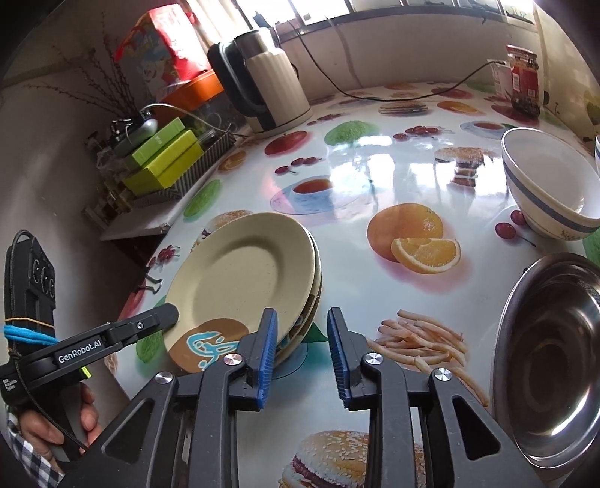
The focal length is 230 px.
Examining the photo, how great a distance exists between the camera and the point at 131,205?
61.9 cm

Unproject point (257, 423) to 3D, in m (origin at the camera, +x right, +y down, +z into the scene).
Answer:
(-0.029, 0.115, 0.125)

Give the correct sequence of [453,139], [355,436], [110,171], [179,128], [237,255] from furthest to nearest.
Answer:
[110,171] > [179,128] > [453,139] > [237,255] > [355,436]

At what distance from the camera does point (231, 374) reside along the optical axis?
69 millimetres

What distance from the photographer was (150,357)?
19.9cm

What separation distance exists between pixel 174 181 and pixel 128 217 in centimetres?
31.9

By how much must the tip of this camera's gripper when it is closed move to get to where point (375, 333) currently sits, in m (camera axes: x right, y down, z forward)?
(0.048, 0.014, 0.008)

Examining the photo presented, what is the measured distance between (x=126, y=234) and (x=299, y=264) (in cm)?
62.6

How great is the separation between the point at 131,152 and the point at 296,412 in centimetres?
63.0

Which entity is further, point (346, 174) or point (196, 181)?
point (196, 181)

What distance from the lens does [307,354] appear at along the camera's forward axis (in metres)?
0.146

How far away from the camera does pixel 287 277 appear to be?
0.508 feet

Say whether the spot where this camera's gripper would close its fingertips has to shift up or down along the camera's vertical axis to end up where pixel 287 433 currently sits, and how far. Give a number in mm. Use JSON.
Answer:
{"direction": "down", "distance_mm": 77}

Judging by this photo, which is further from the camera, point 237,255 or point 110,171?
point 110,171

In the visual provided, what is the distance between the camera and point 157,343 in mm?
208

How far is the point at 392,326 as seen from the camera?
135mm

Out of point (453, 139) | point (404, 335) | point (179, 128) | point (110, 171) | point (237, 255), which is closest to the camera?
point (404, 335)

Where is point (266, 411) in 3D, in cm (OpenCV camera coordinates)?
(-2.2, 10.6, 12.9)

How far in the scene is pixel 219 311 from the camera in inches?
6.70

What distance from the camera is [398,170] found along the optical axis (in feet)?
0.729

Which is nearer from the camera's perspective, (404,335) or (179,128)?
(404,335)

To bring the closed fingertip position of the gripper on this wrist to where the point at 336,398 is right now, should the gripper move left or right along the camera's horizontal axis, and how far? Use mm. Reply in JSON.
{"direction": "right", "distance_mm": 21}

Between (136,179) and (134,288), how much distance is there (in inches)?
13.46

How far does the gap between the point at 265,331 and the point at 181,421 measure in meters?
0.053

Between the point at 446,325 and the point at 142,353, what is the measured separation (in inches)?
11.87

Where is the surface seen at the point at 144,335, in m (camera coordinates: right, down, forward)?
(-0.119, 0.062, 0.140)

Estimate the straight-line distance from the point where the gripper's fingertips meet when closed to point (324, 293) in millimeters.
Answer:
45
